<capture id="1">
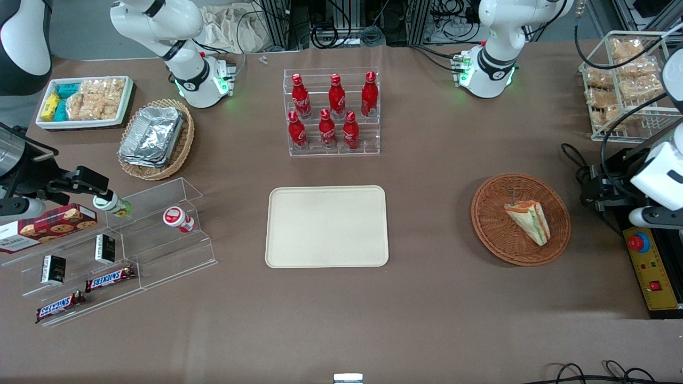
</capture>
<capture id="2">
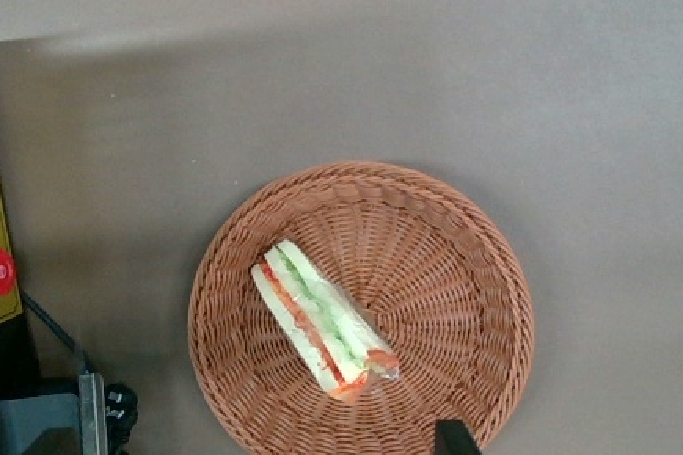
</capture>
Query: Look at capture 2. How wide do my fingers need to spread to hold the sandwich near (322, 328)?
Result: about 2.2 inches
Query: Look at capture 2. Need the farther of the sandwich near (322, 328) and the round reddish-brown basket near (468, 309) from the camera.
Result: the round reddish-brown basket
